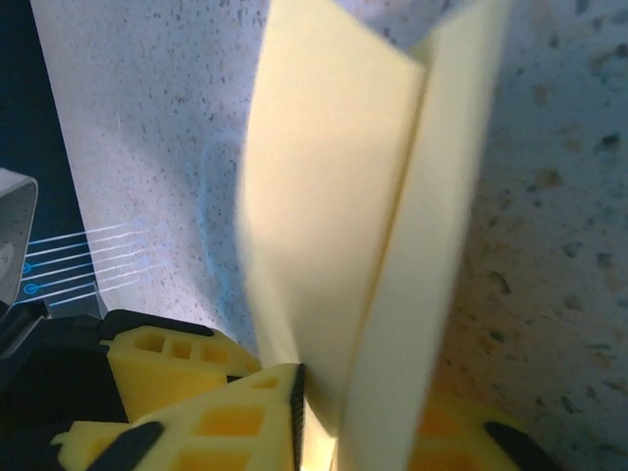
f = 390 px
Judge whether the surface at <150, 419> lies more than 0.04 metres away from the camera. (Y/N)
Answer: Y
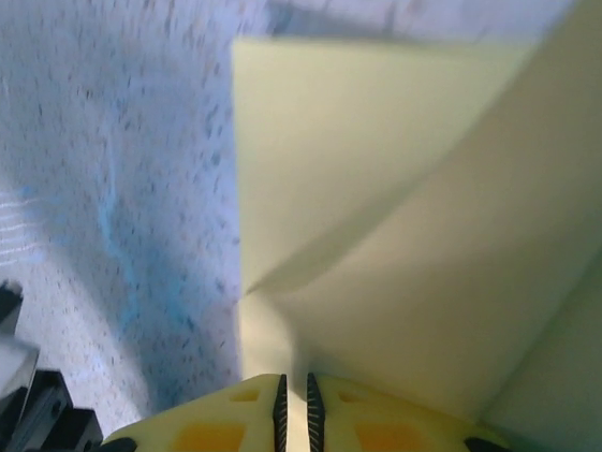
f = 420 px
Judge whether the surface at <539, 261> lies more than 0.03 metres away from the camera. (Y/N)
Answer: Y
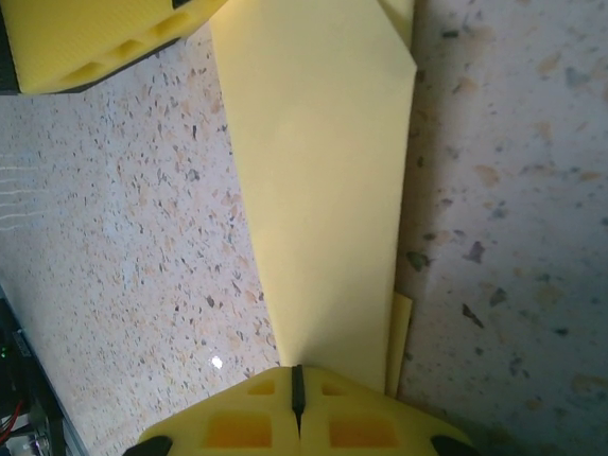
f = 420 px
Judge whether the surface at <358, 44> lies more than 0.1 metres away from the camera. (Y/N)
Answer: N
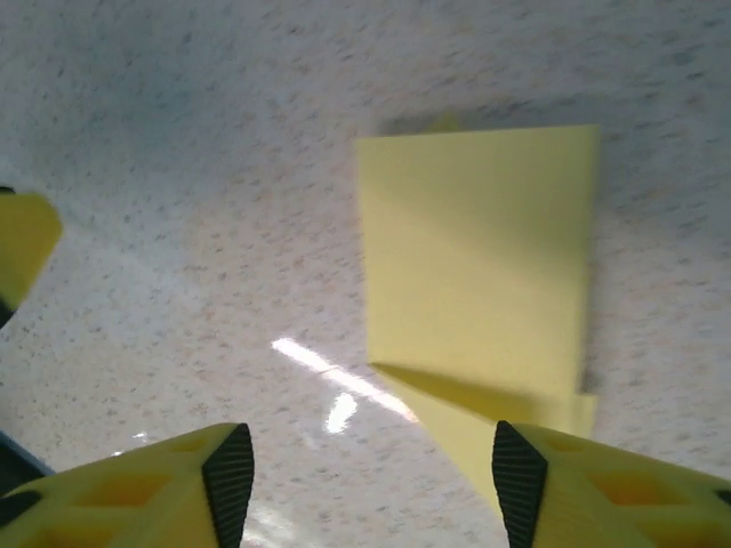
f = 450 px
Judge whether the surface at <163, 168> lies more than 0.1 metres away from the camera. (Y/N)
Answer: Y
